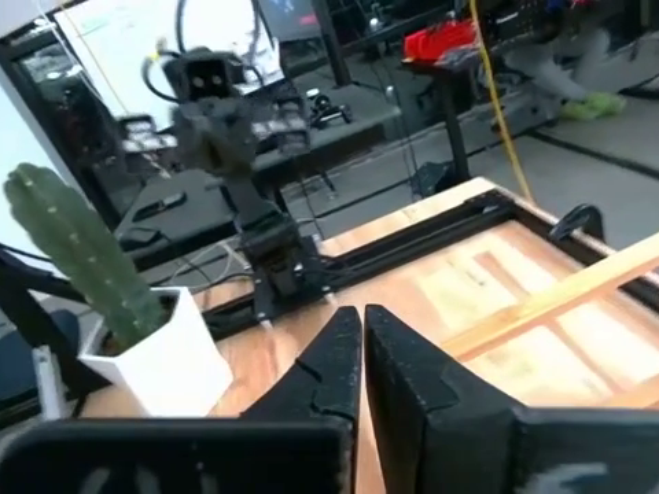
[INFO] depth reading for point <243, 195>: 0.64 m
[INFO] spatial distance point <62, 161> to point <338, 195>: 2.16 m
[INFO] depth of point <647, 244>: 0.31 m
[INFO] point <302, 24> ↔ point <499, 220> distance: 0.62 m
